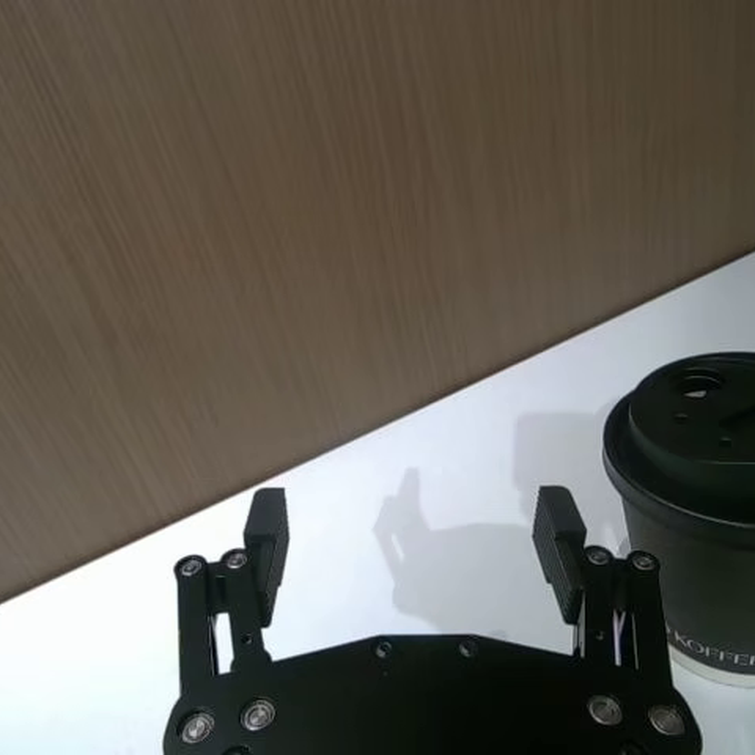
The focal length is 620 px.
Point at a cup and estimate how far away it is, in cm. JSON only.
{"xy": [746, 519], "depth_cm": 17.8}
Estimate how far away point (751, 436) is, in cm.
18.8
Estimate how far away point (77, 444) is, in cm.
34.8
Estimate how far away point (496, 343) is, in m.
0.455
